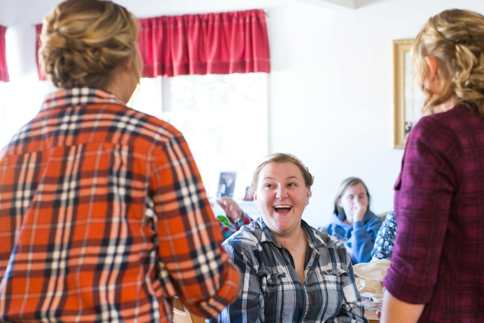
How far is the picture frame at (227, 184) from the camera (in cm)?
471.5
